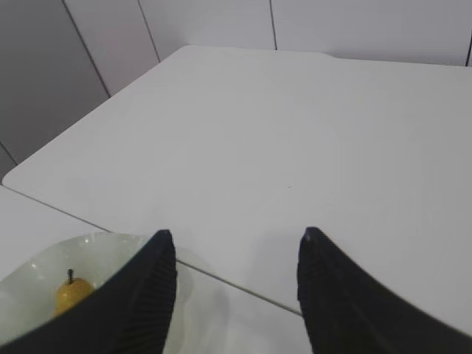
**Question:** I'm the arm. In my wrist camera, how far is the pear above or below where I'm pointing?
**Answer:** 176 mm down

